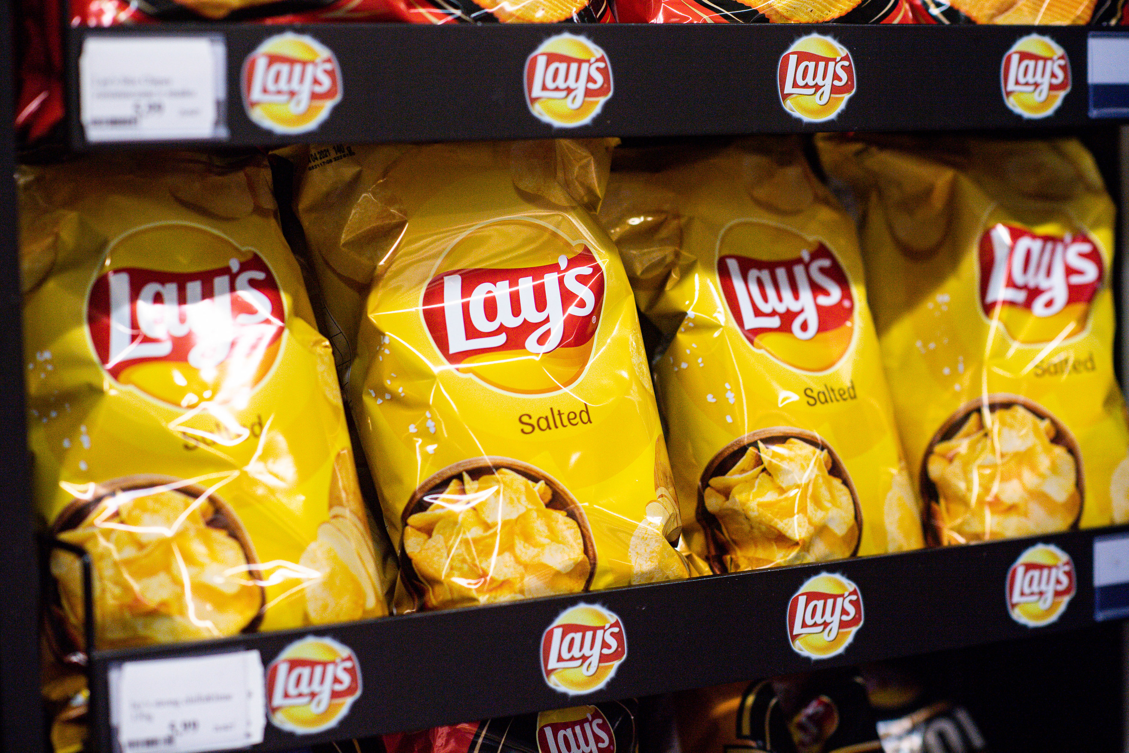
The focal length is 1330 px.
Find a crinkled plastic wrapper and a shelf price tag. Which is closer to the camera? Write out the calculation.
Crinkled plastic wrapper: pixel (184, 407), depth ≈ 64.0 cm
Shelf price tag: pixel (154, 88), depth ≈ 58.0 cm
Depths: 58.0 < 64.0
Answer: shelf price tag
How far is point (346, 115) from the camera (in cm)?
60.7
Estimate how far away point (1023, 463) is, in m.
0.774
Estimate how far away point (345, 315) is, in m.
0.744
